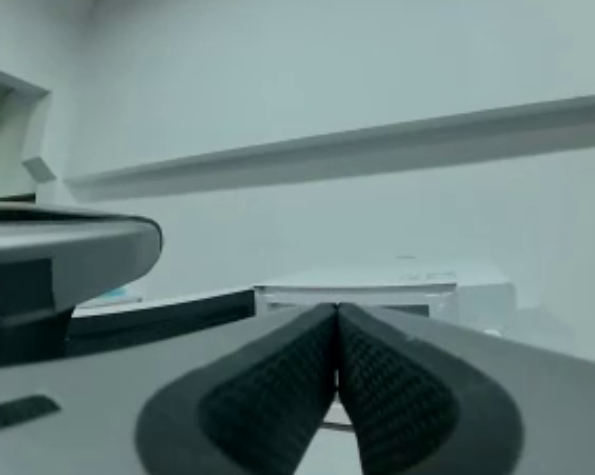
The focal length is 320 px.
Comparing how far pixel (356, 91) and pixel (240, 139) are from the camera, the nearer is pixel (356, 91).
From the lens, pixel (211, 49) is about 54.6 inches away.
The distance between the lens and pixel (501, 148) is 38.5 inches.
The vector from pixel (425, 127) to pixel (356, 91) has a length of 11.6 inches.
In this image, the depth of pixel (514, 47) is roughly 31.8 inches.
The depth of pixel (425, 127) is 41.3 inches.
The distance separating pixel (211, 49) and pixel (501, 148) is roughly 55.4 inches.
